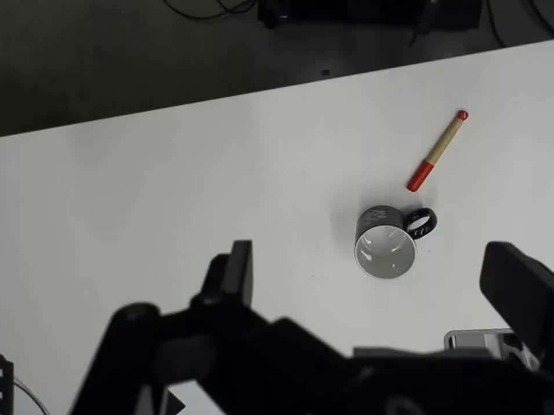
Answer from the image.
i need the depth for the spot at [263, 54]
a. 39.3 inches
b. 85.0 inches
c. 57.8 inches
c
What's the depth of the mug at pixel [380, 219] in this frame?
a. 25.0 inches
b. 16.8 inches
a
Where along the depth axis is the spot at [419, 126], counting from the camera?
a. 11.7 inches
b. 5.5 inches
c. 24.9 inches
c
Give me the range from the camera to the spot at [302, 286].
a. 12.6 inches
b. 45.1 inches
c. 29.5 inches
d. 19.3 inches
c
